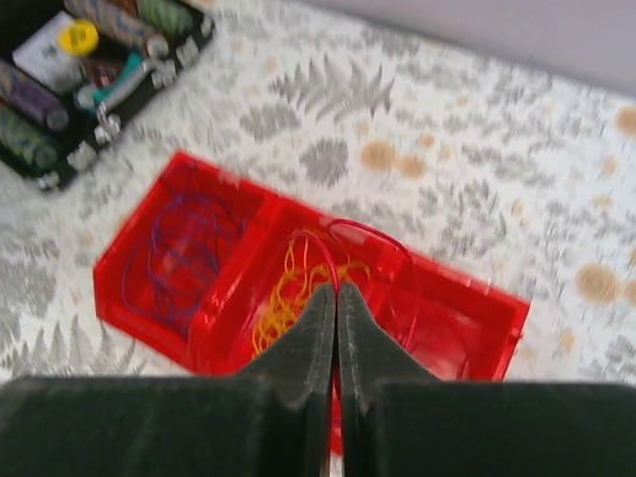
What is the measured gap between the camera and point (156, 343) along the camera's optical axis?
45.7 cm

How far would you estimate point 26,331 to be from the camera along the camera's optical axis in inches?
20.51

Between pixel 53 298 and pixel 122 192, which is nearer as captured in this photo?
pixel 53 298

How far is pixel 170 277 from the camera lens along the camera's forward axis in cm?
51.4

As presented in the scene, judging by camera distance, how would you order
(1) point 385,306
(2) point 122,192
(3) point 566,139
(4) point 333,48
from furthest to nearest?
(4) point 333,48 > (2) point 122,192 > (3) point 566,139 > (1) point 385,306

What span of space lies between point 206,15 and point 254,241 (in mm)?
343

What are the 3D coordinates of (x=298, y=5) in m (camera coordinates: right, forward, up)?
(-0.026, 0.646, 0.314)

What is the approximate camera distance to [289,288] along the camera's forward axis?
0.482 meters

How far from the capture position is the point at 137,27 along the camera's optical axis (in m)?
0.604

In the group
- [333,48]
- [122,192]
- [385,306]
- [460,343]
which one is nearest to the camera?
[385,306]

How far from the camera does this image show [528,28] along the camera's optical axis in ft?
1.721

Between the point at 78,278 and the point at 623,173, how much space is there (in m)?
0.600

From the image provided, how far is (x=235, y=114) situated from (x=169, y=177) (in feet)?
0.506

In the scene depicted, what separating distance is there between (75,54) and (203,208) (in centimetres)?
29.5

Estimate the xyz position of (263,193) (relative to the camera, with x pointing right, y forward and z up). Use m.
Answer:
(-0.050, 0.455, 0.042)

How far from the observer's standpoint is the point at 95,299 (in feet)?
1.523

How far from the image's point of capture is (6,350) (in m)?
0.516

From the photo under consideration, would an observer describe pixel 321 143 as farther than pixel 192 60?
No

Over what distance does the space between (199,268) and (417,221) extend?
0.771 ft

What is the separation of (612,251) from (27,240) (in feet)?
2.078

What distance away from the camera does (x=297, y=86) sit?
0.596 m

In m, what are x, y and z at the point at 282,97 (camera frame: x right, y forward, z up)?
(-0.043, 0.592, 0.173)

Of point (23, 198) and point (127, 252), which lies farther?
point (23, 198)
